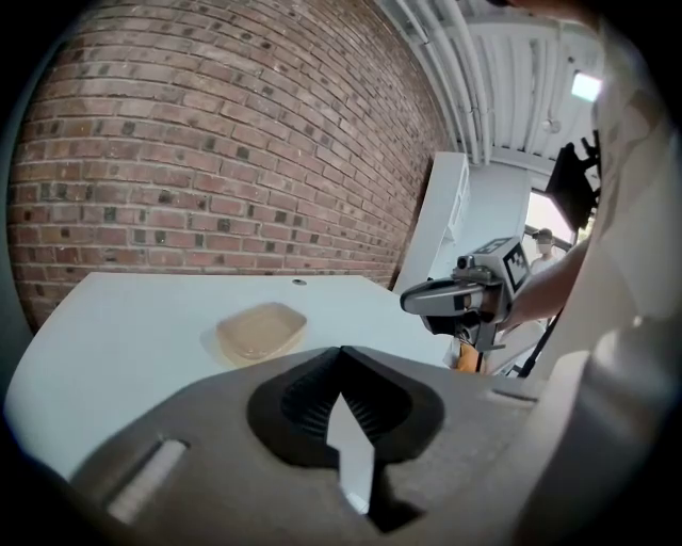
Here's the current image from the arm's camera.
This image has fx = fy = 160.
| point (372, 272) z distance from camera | 119.4 centimetres |
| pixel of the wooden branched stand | not found |
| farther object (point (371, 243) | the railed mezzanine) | no railed mezzanine in view |
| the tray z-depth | 26.7 centimetres |
